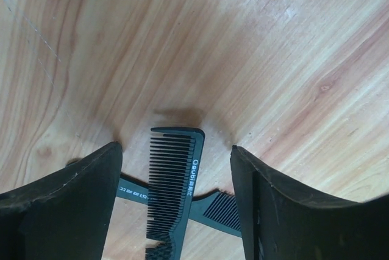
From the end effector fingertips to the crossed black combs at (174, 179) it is 2.5 centimetres.
